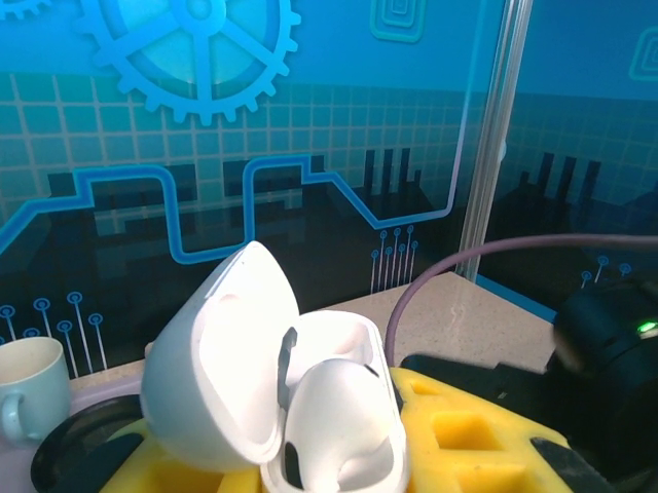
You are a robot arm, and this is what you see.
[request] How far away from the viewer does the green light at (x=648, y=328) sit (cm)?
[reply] 15.8 cm
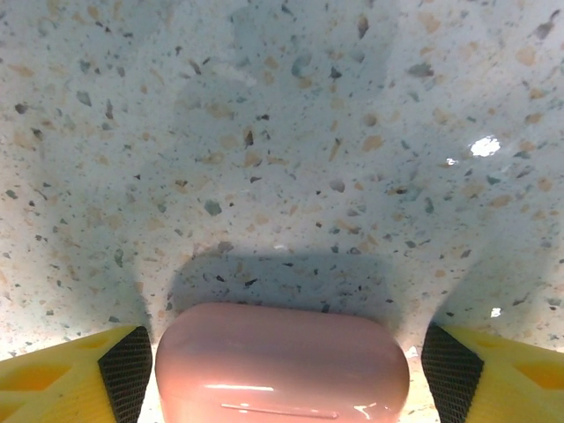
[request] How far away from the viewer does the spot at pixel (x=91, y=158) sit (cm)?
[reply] 7.3 cm
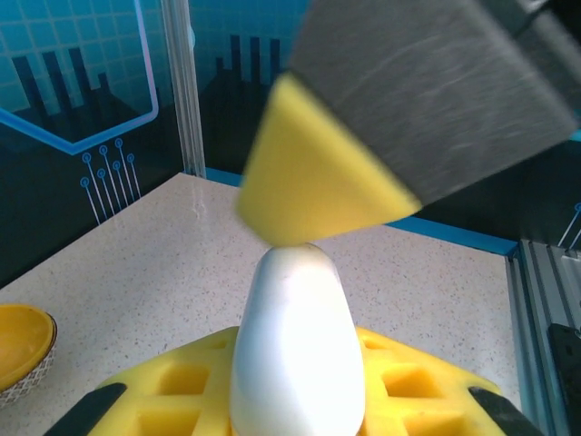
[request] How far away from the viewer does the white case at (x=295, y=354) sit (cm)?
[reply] 5.3 cm
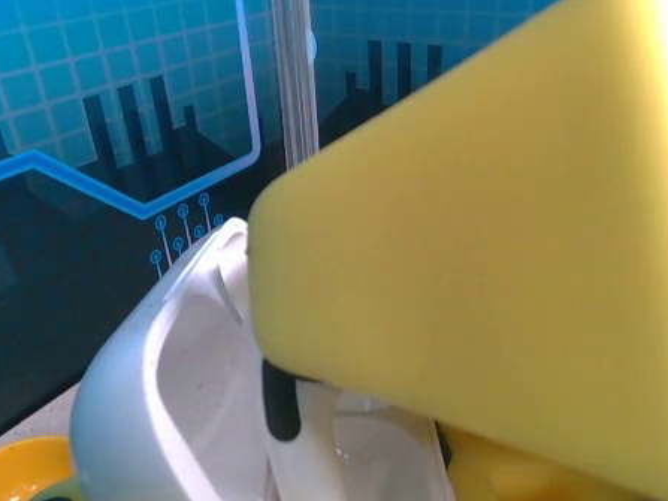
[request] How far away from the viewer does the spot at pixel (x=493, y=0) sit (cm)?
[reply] 64.3 cm
